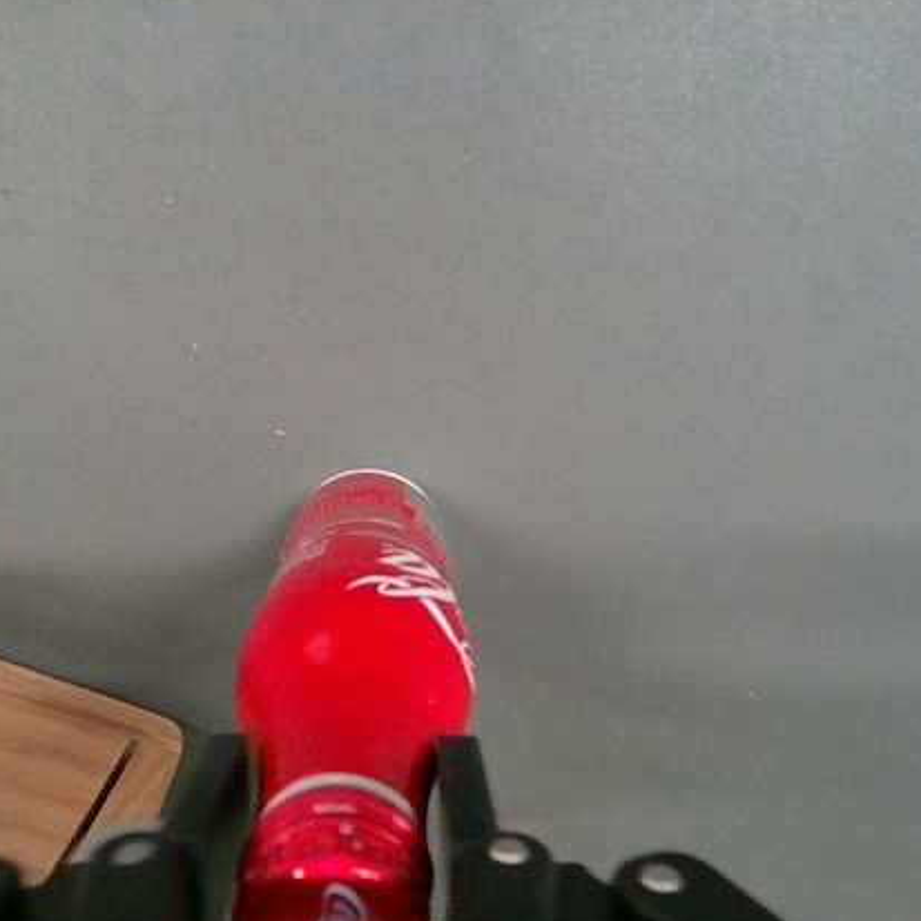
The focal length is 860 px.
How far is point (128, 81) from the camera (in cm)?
26.1
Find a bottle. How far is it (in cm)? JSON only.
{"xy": [357, 663], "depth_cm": 16.3}
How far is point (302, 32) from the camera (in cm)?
25.9
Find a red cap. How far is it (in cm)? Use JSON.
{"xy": [333, 893], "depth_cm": 11.5}
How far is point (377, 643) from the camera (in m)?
0.168
